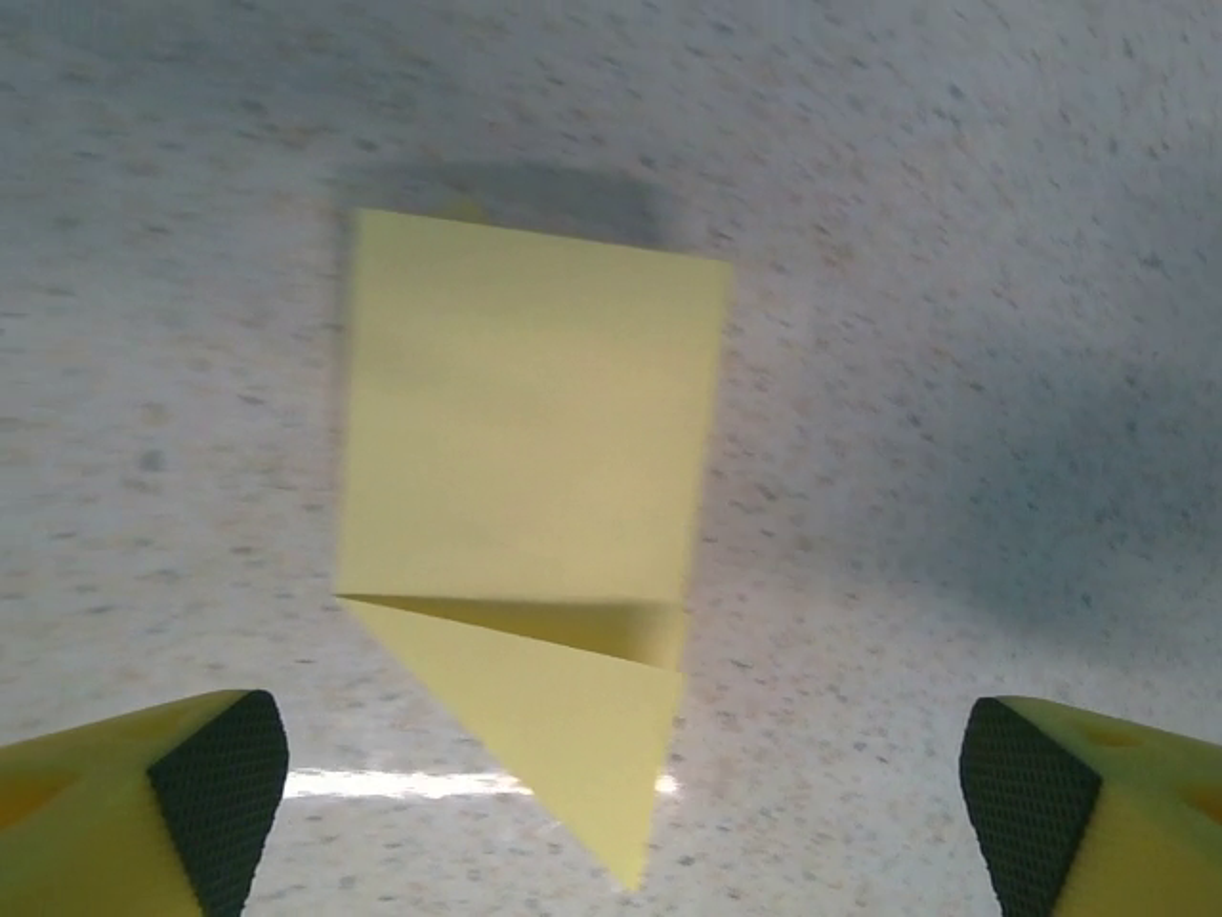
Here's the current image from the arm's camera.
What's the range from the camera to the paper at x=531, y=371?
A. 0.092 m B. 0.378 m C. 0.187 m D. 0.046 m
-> C. 0.187 m
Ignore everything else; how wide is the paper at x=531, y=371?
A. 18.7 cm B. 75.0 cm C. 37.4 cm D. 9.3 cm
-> D. 9.3 cm
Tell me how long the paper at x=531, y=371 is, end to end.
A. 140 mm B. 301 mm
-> A. 140 mm
